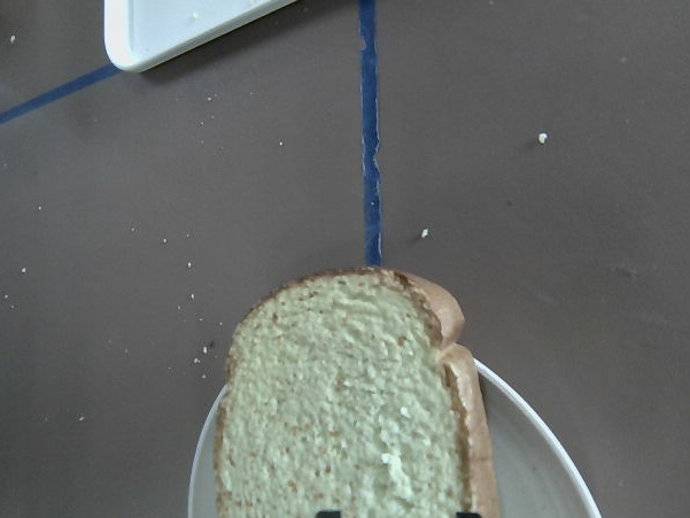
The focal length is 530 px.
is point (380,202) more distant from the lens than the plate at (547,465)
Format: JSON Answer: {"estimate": true}
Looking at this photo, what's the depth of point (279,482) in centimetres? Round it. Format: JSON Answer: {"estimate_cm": 22}
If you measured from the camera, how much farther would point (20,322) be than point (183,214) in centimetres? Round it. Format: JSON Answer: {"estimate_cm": 10}
